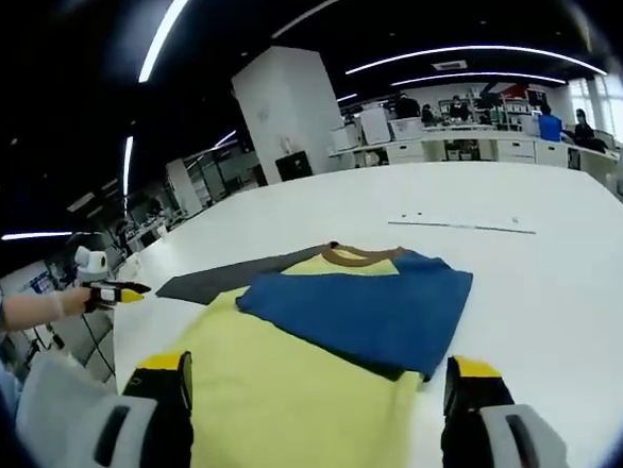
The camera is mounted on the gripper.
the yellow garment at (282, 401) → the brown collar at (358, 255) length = 22.9 cm
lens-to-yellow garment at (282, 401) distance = 15.7 cm
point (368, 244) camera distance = 37.5 cm
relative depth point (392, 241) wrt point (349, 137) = -195.8 cm
